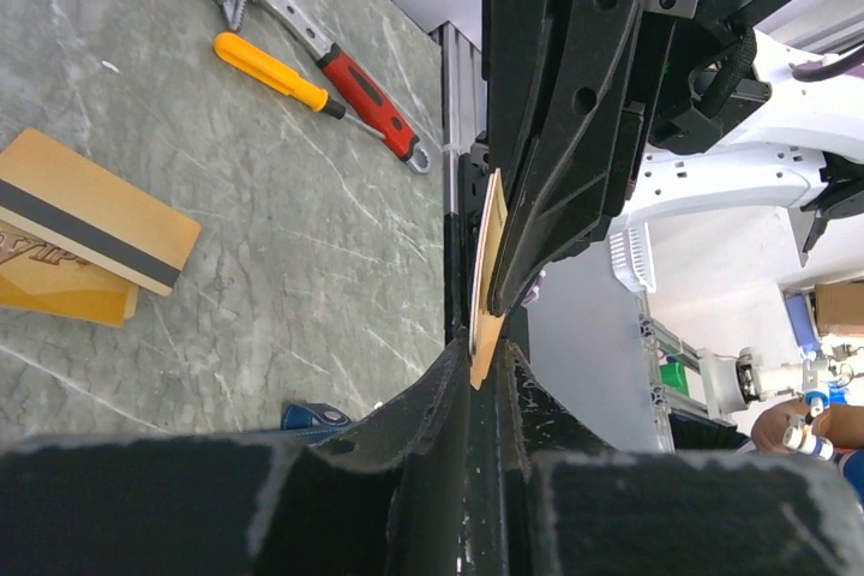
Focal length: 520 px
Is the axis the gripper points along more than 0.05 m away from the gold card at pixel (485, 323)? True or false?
false
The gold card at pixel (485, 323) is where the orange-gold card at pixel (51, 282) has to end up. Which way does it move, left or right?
right
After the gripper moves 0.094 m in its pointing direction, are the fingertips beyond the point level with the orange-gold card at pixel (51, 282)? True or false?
true
